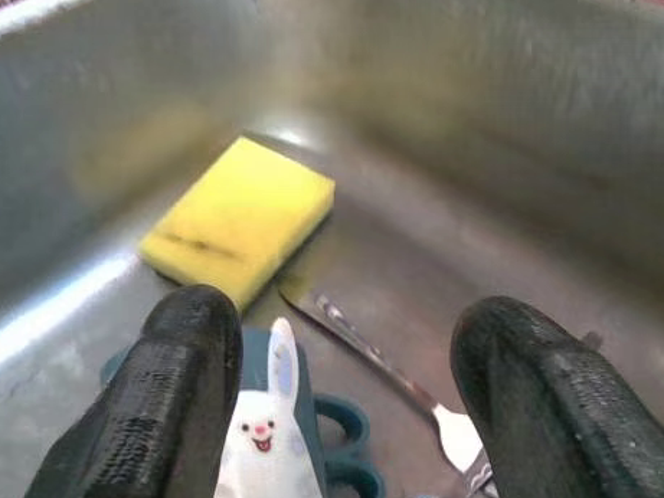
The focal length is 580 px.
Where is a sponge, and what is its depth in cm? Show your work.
Location: (258, 203)
Edge pixels: (196, 183), (284, 260)
Apparent size = sqrt((284 - 196)^2 + (260 - 183)^2) = 117 px
Real size ≈ 6.6 cm
Depth = focal length * real size / apparent size = 580 * 6.6 / 117 = 32.7 cm
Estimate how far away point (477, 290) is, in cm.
29.3
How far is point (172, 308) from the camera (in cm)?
9.0
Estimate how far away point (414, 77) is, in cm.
28.0
